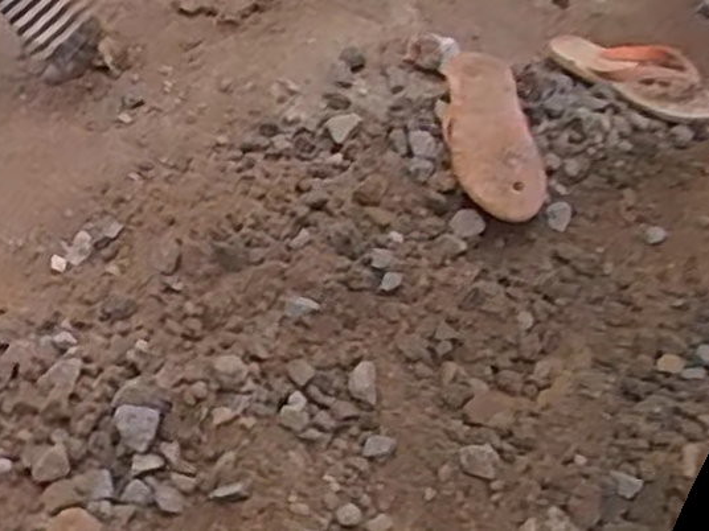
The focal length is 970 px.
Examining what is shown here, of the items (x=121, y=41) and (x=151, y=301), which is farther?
(x=121, y=41)

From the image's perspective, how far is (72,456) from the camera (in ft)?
2.655

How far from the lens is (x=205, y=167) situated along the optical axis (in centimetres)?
108.2

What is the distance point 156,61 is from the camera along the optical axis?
1.252 m

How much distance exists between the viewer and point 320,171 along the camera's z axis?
3.528 ft

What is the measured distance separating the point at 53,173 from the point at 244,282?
12.71 inches

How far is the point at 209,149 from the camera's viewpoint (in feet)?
3.668

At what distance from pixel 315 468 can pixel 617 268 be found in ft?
1.318

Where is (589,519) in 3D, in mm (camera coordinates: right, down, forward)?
(194, 211, 810)

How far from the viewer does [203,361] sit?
854 mm

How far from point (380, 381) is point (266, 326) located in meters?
0.118

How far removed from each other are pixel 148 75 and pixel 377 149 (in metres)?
0.357

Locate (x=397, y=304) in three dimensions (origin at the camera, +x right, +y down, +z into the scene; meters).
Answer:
(0.042, 0.038, 0.947)

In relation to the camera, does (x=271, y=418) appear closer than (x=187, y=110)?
Yes

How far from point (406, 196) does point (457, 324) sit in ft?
0.510

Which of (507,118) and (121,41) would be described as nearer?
(507,118)

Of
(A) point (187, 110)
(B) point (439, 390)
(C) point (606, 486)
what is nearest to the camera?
(C) point (606, 486)

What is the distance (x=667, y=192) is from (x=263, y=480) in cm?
57.6

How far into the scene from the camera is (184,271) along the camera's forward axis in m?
0.935

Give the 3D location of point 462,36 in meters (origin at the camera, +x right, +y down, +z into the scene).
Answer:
(0.145, -0.308, 1.305)

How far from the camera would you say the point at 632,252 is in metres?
1.050

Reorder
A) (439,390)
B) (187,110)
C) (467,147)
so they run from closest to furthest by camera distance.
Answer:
(439,390) → (467,147) → (187,110)

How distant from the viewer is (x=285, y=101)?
3.892ft
